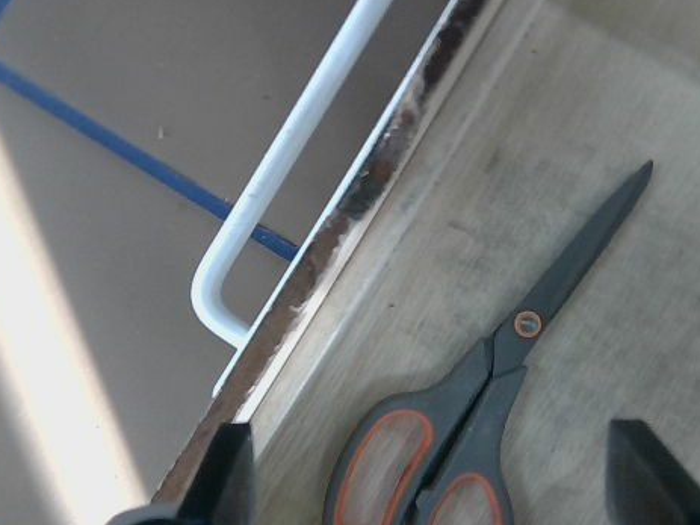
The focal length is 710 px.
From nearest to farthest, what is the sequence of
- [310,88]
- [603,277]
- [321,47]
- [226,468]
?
1. [226,468]
2. [310,88]
3. [603,277]
4. [321,47]

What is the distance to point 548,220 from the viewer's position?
11.13 inches

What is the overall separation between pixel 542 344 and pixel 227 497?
0.608 feet

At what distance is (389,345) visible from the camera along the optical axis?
0.29 metres

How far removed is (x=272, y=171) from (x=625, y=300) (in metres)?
0.15

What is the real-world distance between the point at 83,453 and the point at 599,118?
1.102 feet

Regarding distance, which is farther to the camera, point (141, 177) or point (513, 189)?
point (141, 177)

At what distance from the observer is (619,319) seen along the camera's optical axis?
0.28 metres

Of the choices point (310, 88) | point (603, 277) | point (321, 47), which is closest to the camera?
point (310, 88)

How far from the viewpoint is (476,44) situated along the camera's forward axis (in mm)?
234

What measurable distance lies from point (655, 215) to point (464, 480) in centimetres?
13.1

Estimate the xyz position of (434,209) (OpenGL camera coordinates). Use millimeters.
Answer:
(35, 22, -288)

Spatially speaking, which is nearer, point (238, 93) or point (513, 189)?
point (513, 189)

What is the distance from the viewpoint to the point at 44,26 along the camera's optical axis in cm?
40.7

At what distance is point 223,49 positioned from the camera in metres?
0.40

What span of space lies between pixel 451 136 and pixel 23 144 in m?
0.27

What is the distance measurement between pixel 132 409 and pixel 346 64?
25.5 cm

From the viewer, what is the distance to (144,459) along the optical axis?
0.42 meters

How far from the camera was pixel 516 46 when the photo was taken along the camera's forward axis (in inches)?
11.01

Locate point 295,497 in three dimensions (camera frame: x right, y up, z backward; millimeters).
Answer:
(-23, -97, -294)

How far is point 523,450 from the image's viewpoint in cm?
28.3

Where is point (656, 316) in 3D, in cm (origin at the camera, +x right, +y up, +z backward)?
(12.2, -2.2, -27.7)

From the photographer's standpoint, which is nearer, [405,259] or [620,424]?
[620,424]
